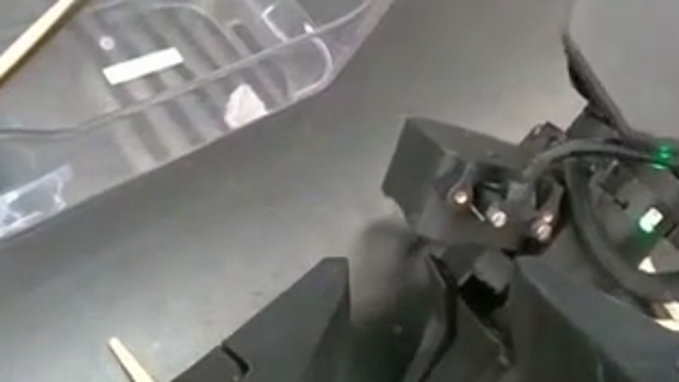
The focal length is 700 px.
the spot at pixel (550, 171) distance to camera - 255 mm
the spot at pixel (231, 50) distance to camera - 395 mm
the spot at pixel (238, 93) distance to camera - 379 mm
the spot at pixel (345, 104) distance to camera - 408 mm
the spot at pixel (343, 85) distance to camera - 415 mm
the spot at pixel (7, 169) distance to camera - 325 mm
